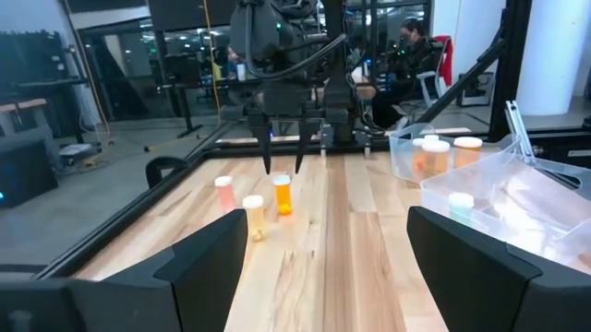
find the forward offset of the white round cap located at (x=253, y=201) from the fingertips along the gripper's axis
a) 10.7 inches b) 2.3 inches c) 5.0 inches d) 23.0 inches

a

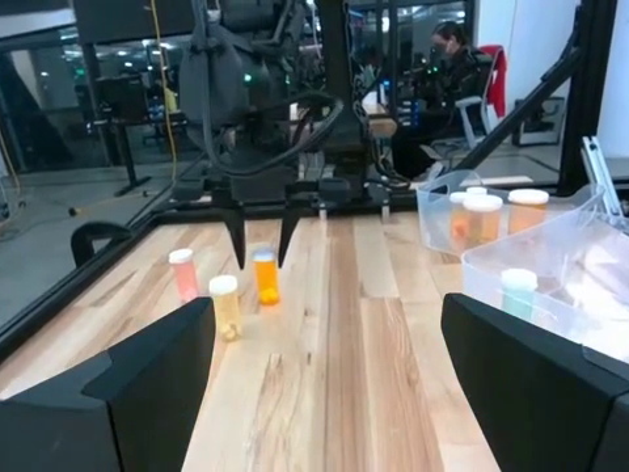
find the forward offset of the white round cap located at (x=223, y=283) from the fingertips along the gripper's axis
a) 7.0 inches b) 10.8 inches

b

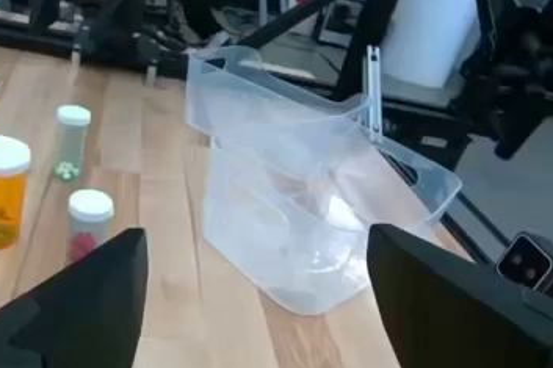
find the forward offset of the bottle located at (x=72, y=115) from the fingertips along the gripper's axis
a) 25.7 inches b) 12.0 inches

b

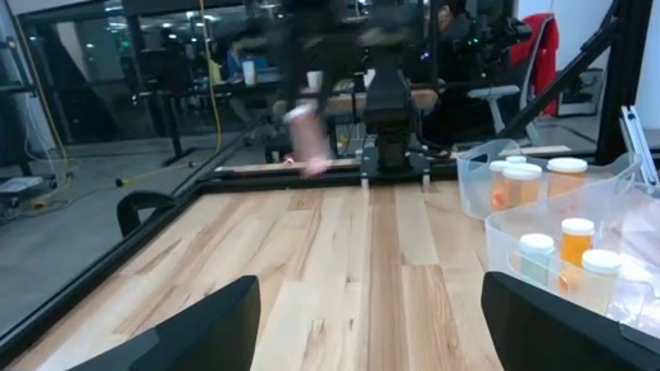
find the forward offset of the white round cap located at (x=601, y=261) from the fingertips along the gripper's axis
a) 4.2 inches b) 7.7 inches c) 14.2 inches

b

